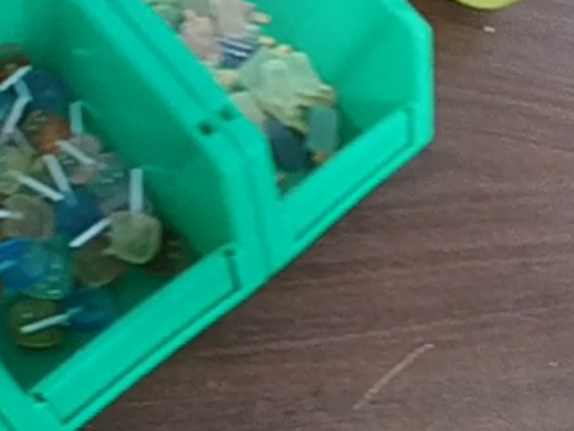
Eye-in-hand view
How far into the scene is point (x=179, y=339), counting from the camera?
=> Approximately 9.5 in.
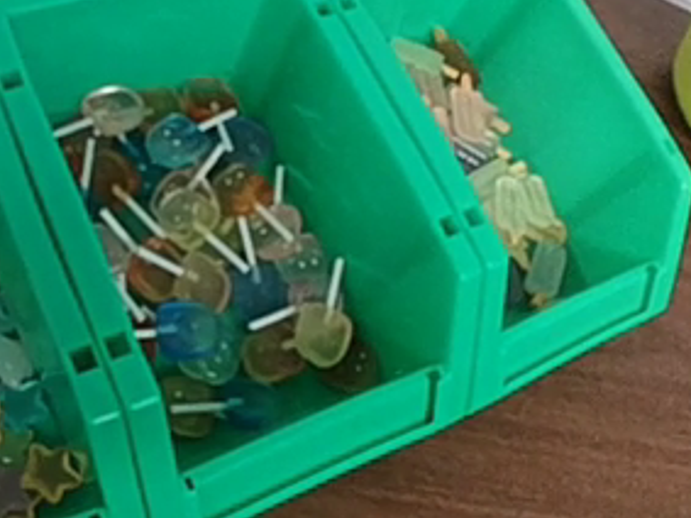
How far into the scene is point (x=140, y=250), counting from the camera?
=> Approximately 11.3 in.
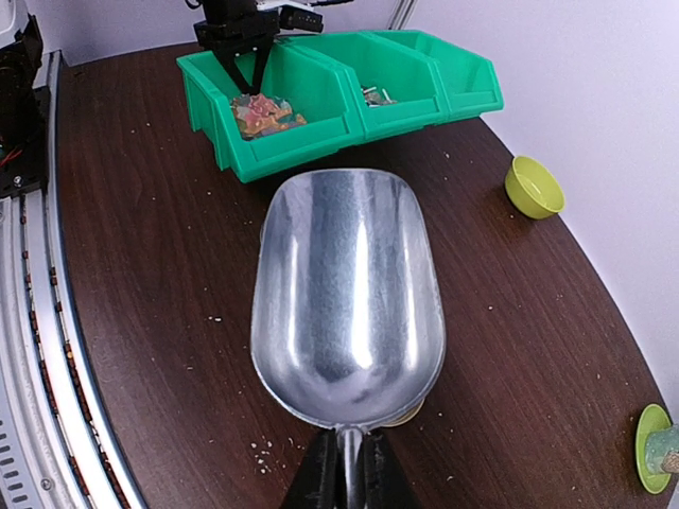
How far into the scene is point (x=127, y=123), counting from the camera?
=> Approximately 15.0 in.
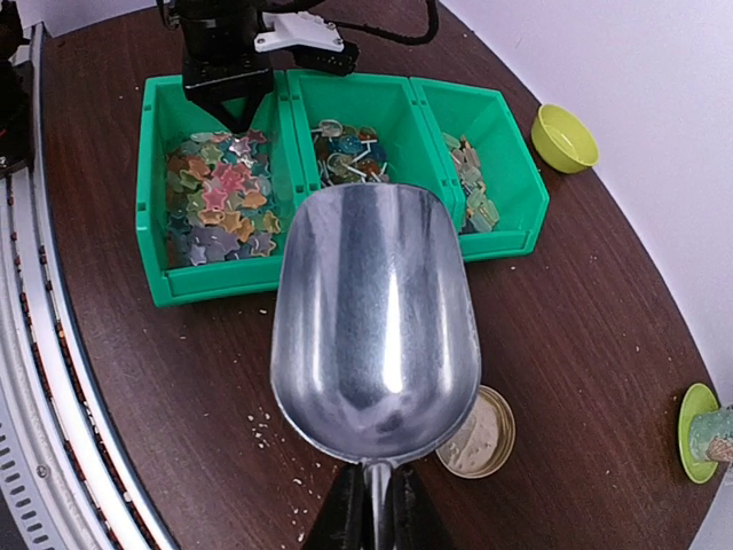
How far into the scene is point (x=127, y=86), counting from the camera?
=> Approximately 14.2 in.
